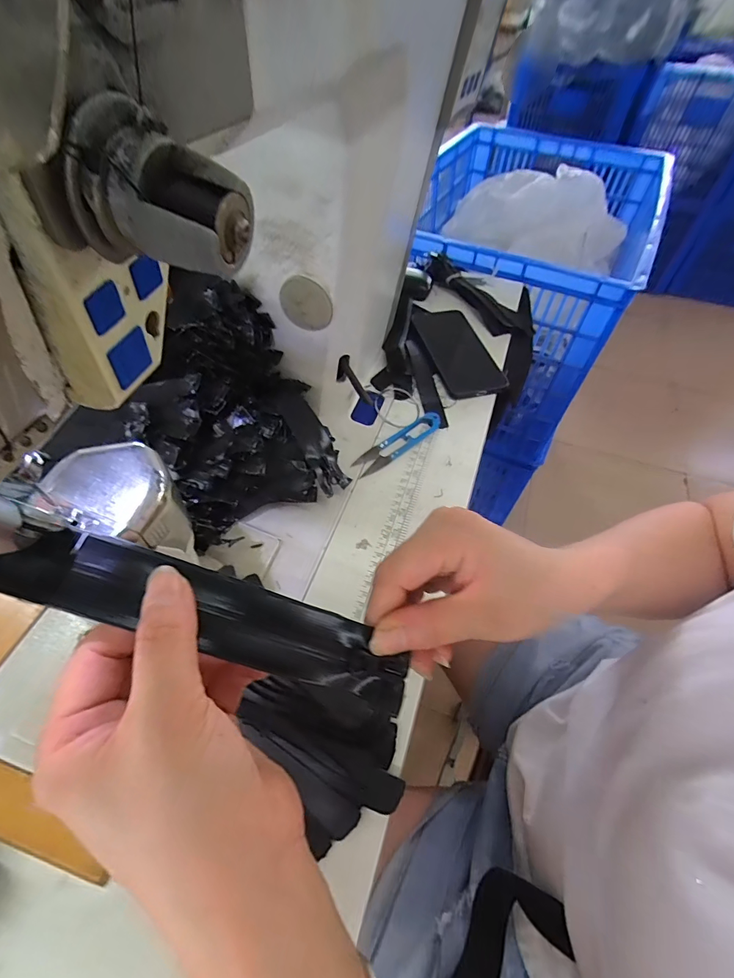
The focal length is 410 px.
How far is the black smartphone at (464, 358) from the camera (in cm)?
53.7
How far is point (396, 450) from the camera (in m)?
0.444
